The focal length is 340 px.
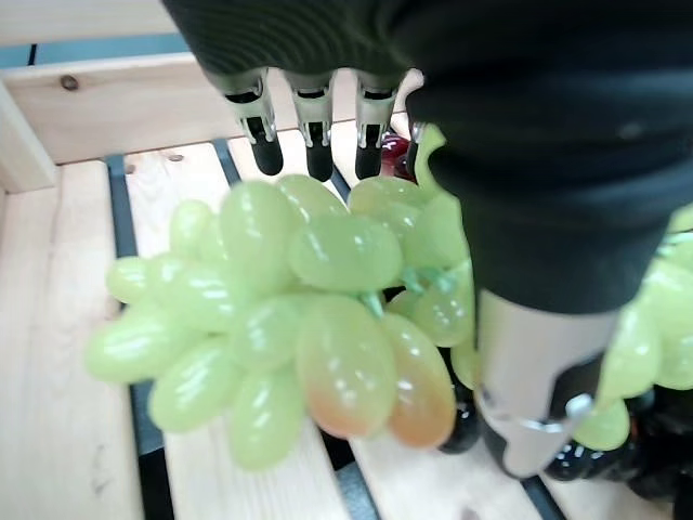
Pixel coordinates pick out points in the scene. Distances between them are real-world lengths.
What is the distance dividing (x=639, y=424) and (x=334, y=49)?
156 mm

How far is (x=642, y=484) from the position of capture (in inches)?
5.21

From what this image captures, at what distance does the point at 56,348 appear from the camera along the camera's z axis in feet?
0.514

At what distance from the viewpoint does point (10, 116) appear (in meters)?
0.188

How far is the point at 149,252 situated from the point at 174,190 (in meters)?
0.055

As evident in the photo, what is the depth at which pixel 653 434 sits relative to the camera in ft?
0.404

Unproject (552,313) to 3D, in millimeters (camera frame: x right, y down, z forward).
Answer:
(35, 6, 61)

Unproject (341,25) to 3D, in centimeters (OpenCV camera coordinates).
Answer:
(-0.2, -4.7, 6.3)

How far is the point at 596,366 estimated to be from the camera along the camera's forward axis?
6.8 cm

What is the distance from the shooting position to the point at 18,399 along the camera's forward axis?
14.3cm

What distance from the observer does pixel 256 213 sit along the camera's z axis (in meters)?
0.106

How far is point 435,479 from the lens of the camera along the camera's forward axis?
0.462 feet

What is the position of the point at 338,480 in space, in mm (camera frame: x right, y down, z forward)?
(-7, 84, 141)

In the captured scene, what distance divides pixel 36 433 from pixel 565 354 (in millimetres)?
189

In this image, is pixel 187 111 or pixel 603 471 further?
pixel 187 111

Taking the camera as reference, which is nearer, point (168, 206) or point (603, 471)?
point (603, 471)

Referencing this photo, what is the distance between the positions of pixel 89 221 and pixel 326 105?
16.5 cm

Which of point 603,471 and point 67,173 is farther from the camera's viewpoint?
point 67,173

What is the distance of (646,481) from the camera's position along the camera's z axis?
131mm

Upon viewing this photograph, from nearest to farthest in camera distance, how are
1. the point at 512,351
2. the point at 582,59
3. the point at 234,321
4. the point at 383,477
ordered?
the point at 582,59 → the point at 512,351 → the point at 234,321 → the point at 383,477

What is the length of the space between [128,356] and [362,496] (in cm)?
10.3

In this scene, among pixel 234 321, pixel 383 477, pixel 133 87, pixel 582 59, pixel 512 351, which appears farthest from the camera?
pixel 133 87
